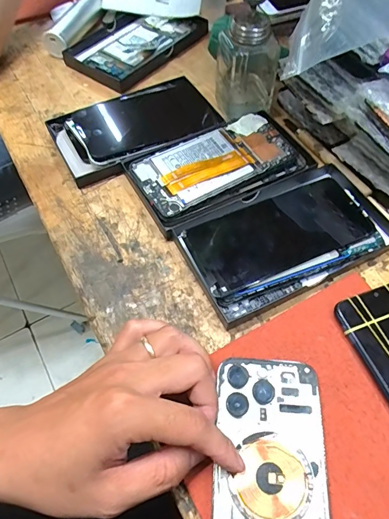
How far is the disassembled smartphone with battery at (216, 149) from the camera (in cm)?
37.3
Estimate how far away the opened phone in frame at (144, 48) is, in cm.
50.5
